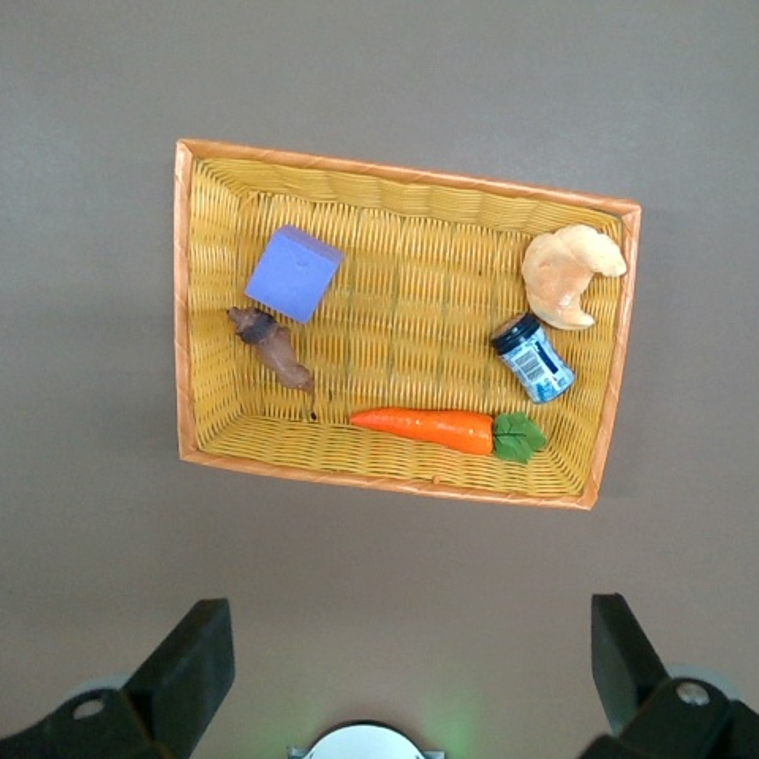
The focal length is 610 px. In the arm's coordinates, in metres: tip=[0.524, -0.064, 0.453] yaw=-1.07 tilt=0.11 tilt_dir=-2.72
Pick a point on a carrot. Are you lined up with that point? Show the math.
Carrot: pixel (508, 435)
Where the gripper would land: (442, 340)
Error right in the picture: about 0.063 m
Error up in the picture: about -0.089 m
Picture right, in the arm's axes = (cos(yaw), sin(yaw)) = (cos(-1.07), sin(-1.07)) = (0.480, -0.877)
Picture up, in the arm's axes = (-sin(yaw), cos(yaw)) = (0.877, 0.480)
Move = error right * picture right + error up * picture up = 0.063 * (0.480, -0.877) + (-0.089) * (0.877, 0.480) = (-0.048, -0.098) m
Target = tip + move = (0.524, -0.064) + (-0.048, -0.098) = (0.476, -0.162) m
Distance to move = sqrt((-0.048)^2 + (-0.098)^2) = 0.109 m
Lined up (within 0.02 m)? 0.109 >= 0.02, so no
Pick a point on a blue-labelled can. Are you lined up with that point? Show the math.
Blue-labelled can: pixel (522, 347)
Where the gripper would land: (442, 340)
Error right in the picture: about 0.074 m
Error up in the picture: about -0.001 m
Picture right, in the arm's axes = (cos(yaw), sin(yaw)) = (cos(-1.07), sin(-1.07)) = (0.480, -0.877)
Picture up, in the arm's axes = (-sin(yaw), cos(yaw)) = (0.877, 0.480)
Move = error right * picture right + error up * picture up = 0.074 * (0.480, -0.877) + (-0.001) * (0.877, 0.480) = (0.035, -0.065) m
Target = tip + move = (0.524, -0.064) + (0.035, -0.065) = (0.559, -0.129) m
Distance to move = sqrt(0.035^2 + (-0.065)^2) = 0.074 m
Lined up (within 0.02 m)? 0.074 >= 0.02, so no
